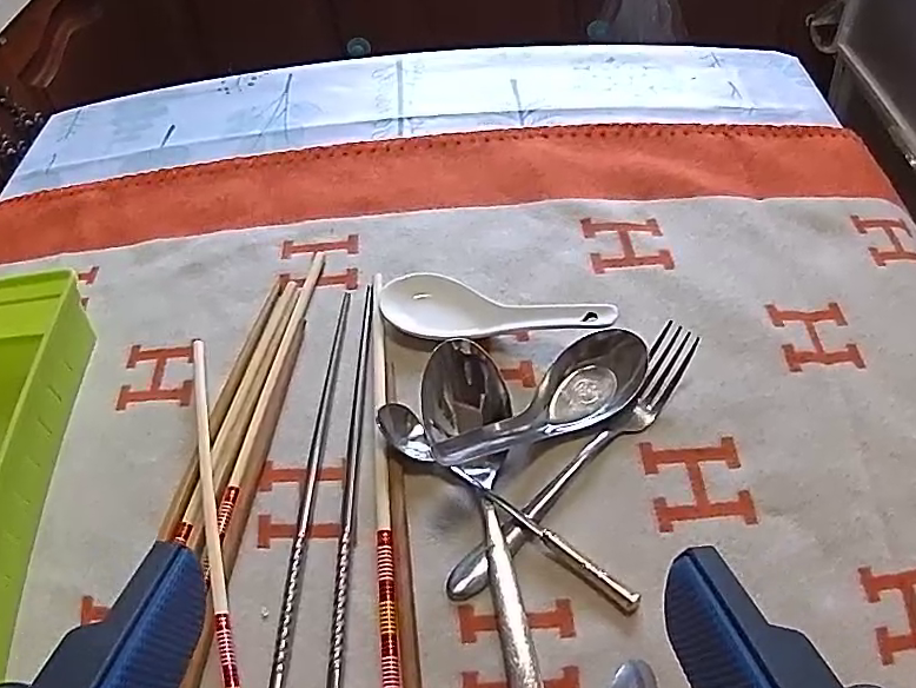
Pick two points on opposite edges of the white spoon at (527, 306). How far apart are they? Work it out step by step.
Real span ≈ 12.0 cm
Edge pixels: (379, 306), (616, 306)
Span in pixels = 616 − 379 = 237 px
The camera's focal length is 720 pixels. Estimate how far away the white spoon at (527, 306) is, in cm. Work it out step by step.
Distance = focal length × real span ÷ span in pixels = 720 × 12.0 ÷ 237 = 36.5 cm
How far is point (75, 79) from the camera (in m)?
0.787
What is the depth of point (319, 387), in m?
0.356
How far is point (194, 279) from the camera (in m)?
0.411
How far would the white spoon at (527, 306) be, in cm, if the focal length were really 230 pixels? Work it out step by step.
Distance = focal length × real span ÷ span in pixels = 230 × 12.0 ÷ 237 = 11.6 cm
